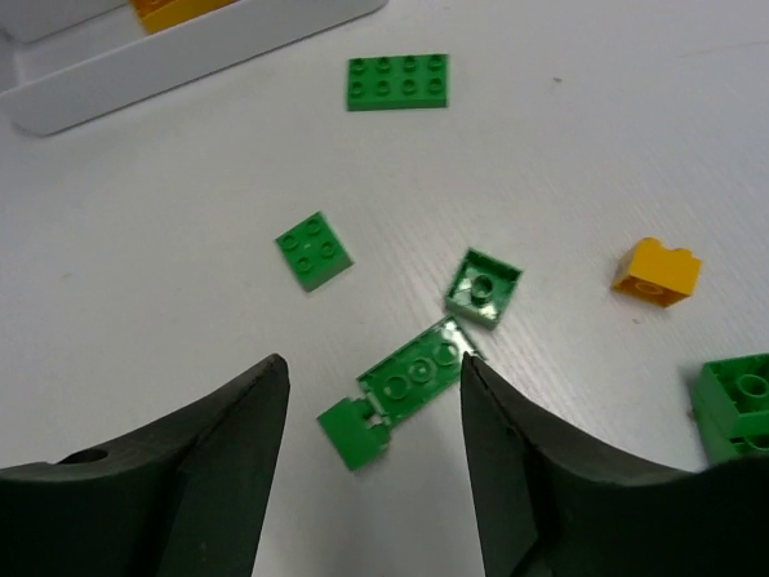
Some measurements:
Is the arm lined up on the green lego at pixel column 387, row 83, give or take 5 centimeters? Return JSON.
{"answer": true}
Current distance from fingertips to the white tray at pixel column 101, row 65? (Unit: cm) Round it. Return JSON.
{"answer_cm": 28}
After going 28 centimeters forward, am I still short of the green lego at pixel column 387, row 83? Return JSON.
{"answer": false}
